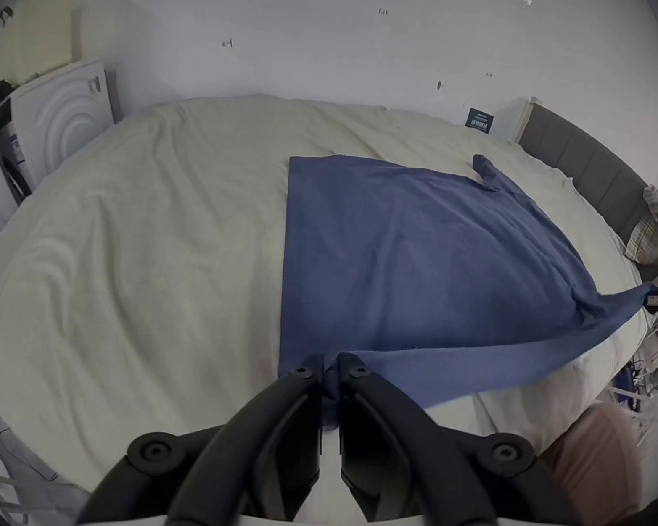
Q: What's the camera's distance to the spot at pixel (x=226, y=338) in millimetres? A rough figure will do.
A: 204mm
Q: how far away is the spot at pixel (x=285, y=295) from the camera in this shot
(in millimetres) A rough figure will do.
A: 242mm
Q: what is distance of the spot at pixel (x=225, y=412) to the camera
(in millimetres) A rough figure will do.
A: 164mm
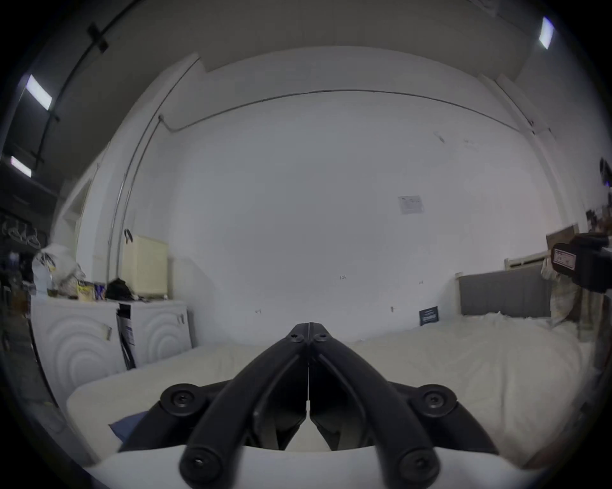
Q: What's the camera's distance to the spot at pixel (x=399, y=232) in millimetres? A rough figure will do.
A: 1278mm
Q: how far away is the spot at pixel (x=439, y=278) from the camera in this shot
(in millimetres) A rough figure will do.
A: 1162mm
Q: what is distance of the spot at pixel (x=334, y=298) to the camera
(in millimetres) A rough figure will do.
A: 1220mm
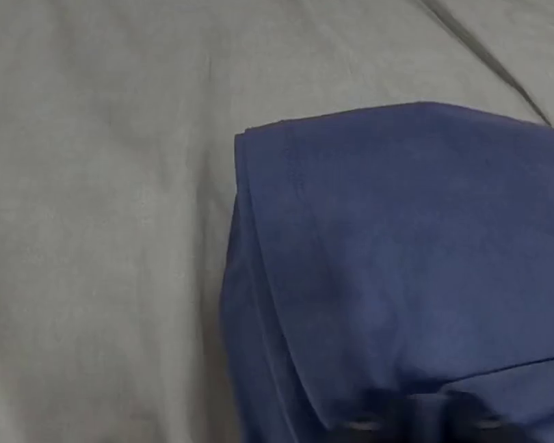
Q: What's the camera's distance to the spot at pixel (x=505, y=3) in millimetres? A rough figure will do.
A: 280mm
Q: how far away is the spot at pixel (x=330, y=321) from the camera in this shot
(in millimetres) A rough figure will do.
A: 121mm
Q: what is distance of the spot at pixel (x=264, y=279) to the camera
(in millimetres) A rough figure will do.
A: 133mm
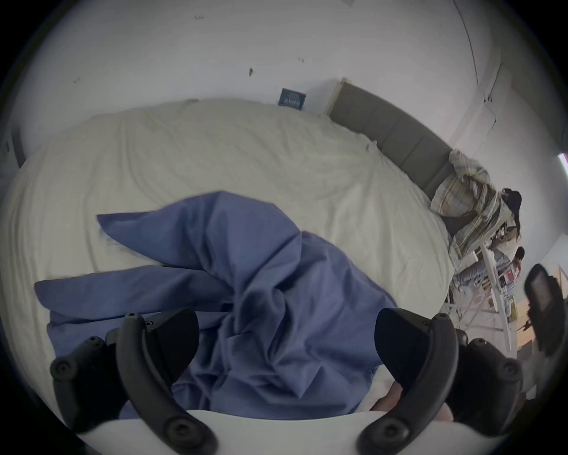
Q: What's the camera's distance to the spot at pixel (x=217, y=292) in millimetres? A rough figure will do.
A: 170mm
Q: how far away is the spot at pixel (x=216, y=246) from the camera in this shot
(in millimetres) A rough figure will do.
A: 168mm
Q: what is distance of the spot at pixel (x=159, y=154) to the camera
(in millimetres) A rough figure will do.
A: 275mm
